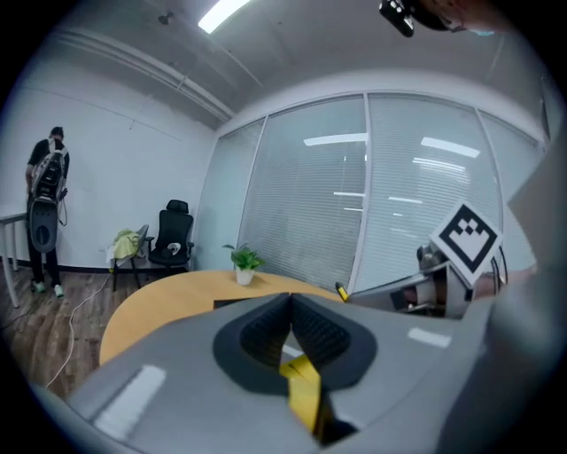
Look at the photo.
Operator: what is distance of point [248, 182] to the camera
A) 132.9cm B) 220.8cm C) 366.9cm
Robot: A
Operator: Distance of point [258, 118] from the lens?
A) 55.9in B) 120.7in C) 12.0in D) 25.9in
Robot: A
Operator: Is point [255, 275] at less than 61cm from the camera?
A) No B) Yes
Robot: A
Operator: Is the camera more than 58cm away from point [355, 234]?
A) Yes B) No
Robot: A
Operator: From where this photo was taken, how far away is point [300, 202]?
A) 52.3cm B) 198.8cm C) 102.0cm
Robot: C
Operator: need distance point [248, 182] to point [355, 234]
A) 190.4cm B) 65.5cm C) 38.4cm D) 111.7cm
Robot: D
